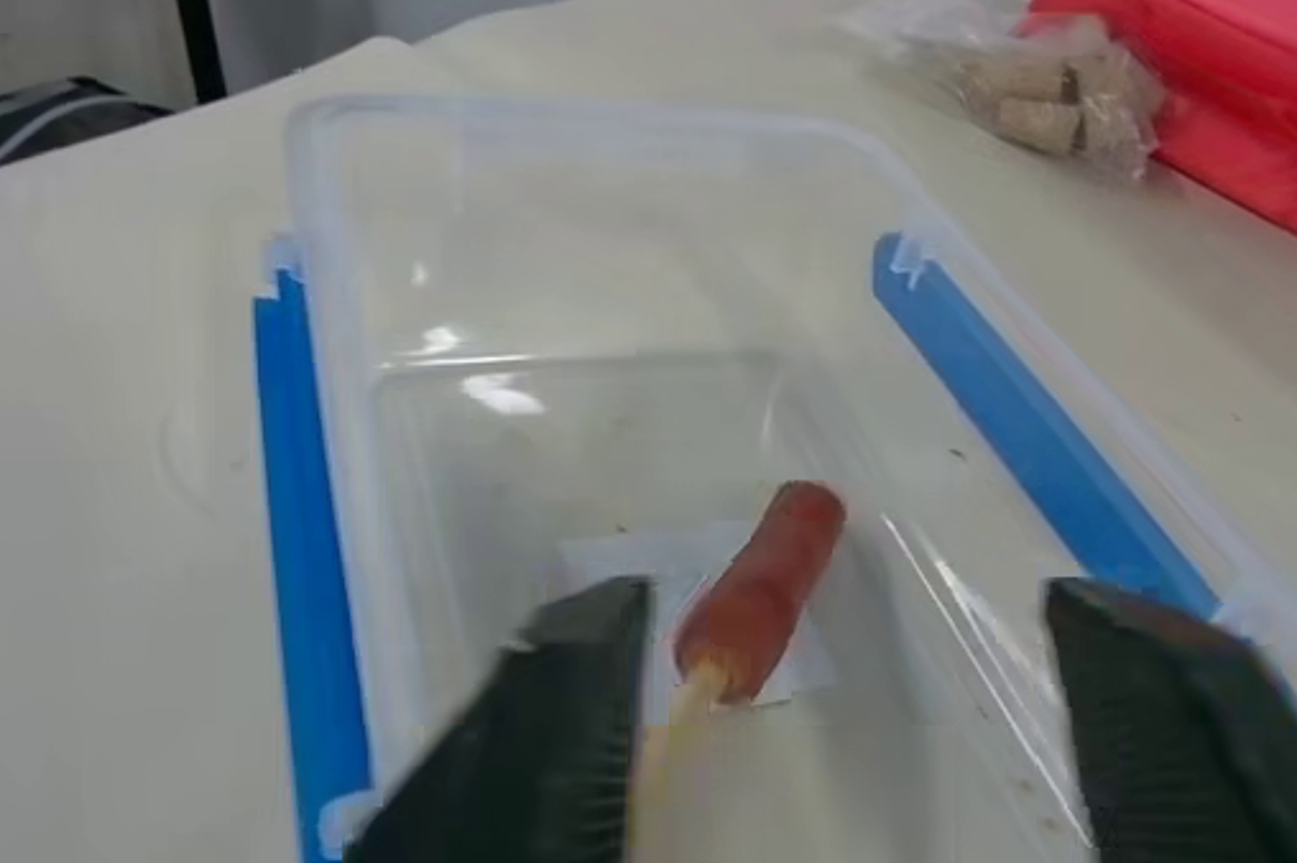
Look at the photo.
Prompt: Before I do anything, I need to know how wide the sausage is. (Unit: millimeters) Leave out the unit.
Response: 18

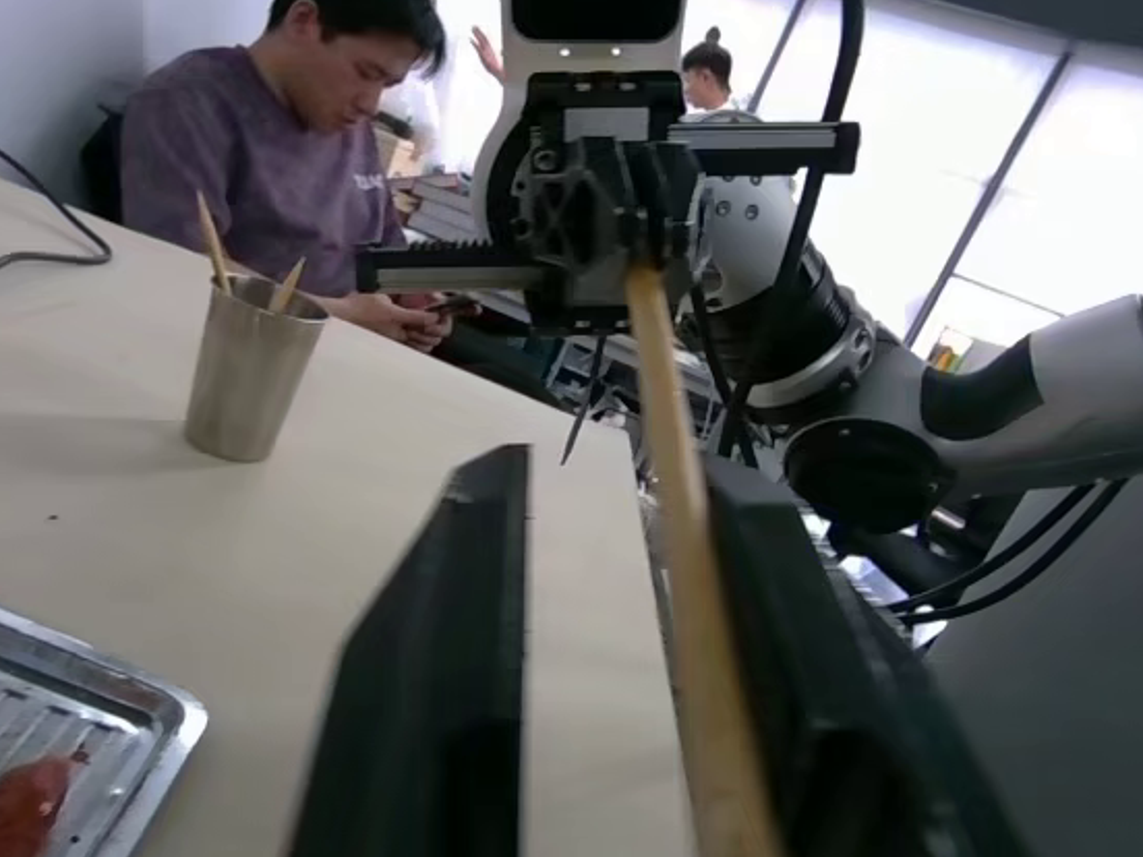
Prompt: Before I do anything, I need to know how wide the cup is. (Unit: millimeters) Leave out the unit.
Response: 51

